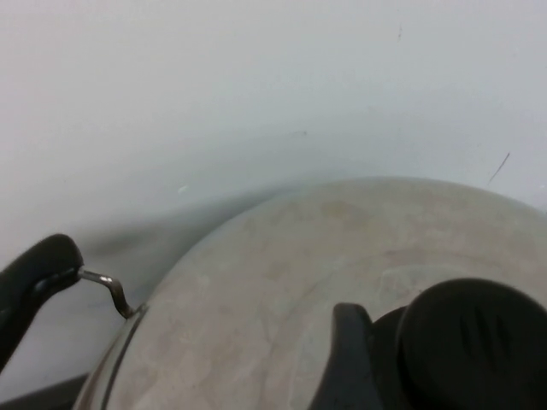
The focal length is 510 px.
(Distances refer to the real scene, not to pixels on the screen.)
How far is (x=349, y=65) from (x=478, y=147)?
12.4 cm

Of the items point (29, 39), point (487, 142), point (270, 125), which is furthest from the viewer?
point (487, 142)

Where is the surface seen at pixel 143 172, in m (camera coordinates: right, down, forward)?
(-0.061, -0.019, 0.249)

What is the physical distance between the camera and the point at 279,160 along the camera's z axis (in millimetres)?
273

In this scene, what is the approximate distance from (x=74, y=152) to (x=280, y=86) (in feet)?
0.321

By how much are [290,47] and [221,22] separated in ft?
0.114

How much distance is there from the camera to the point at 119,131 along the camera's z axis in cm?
23.0

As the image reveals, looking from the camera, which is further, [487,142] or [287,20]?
[487,142]

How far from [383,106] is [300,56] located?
6.2cm

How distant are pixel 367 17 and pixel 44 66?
5.51 inches

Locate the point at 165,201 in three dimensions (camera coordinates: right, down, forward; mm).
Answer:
(-54, -6, 264)

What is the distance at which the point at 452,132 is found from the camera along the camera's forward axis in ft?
1.013

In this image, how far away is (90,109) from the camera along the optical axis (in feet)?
0.716

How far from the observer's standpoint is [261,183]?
27.9 centimetres

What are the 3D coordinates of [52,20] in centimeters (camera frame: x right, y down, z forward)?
(-7.9, -7.0, 19.0)

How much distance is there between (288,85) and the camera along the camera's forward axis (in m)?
0.245

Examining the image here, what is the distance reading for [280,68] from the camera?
0.778ft

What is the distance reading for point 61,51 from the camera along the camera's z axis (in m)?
0.198

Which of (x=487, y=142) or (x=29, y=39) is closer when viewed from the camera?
(x=29, y=39)

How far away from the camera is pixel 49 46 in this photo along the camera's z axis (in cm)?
19.6

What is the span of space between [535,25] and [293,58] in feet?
0.458

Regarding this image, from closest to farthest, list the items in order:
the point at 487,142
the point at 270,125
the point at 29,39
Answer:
the point at 29,39
the point at 270,125
the point at 487,142

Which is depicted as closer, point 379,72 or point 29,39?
point 29,39
